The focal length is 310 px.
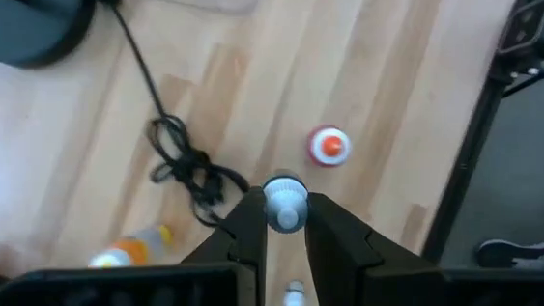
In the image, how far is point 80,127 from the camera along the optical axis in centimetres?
34.5

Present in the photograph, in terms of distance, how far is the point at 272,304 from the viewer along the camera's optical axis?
13.60 inches

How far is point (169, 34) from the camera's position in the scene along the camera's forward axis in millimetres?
339

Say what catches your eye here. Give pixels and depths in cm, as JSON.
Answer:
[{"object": "tiny pale-capped bottle", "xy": [285, 204], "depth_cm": 10.3}]

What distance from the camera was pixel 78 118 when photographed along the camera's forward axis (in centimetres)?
34.5

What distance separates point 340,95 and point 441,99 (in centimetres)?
10.5

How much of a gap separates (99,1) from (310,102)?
26.4cm

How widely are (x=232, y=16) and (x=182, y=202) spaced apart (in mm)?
211

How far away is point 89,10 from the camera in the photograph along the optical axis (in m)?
0.332

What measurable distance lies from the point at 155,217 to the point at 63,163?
124 millimetres

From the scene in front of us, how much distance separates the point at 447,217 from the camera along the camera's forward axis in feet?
1.110

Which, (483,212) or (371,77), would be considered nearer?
(371,77)

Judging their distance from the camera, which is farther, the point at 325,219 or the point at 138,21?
the point at 138,21

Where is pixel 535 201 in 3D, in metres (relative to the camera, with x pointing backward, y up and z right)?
(-1.086, -0.164, 0.894)

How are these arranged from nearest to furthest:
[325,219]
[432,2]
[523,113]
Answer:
[325,219]
[432,2]
[523,113]

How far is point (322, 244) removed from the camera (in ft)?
0.275

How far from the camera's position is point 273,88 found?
1.111 feet

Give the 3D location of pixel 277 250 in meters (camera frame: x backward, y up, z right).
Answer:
(-0.345, -0.107, 0.006)
